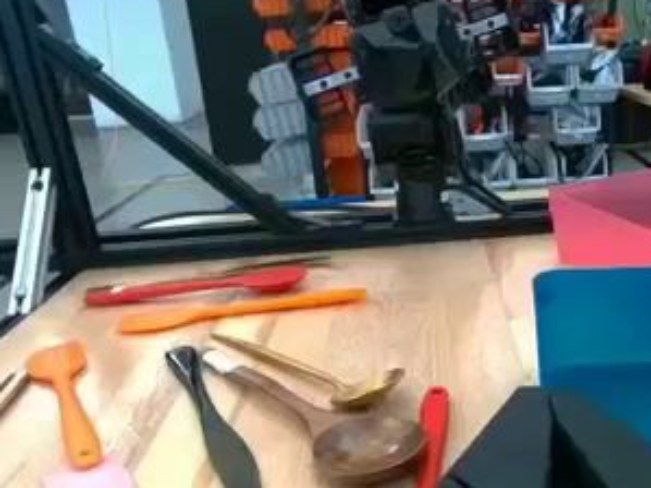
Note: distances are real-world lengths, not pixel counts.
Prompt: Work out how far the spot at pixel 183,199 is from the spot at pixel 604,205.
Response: The distance is about 3020 millimeters.

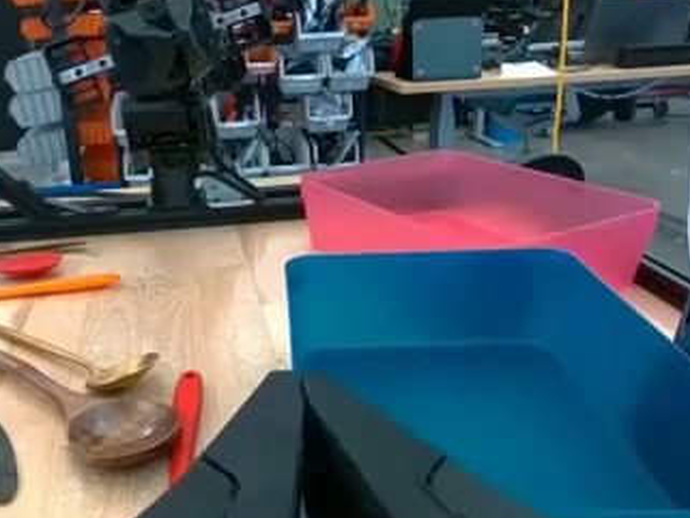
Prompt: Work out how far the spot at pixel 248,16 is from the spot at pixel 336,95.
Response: The distance is about 1718 millimeters.

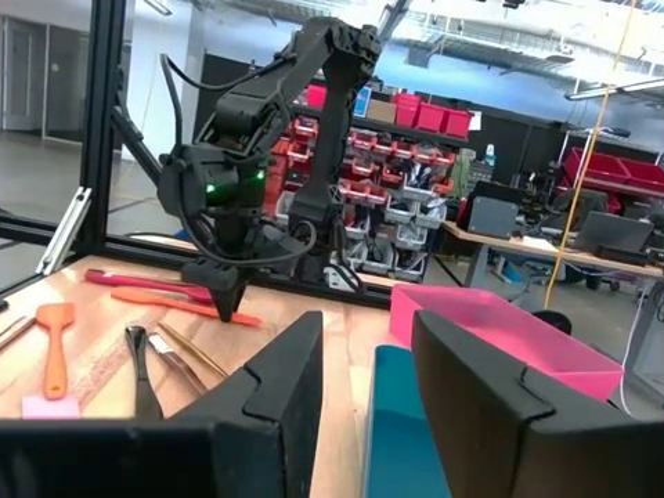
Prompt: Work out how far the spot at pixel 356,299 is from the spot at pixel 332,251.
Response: The distance is about 88 millimeters.

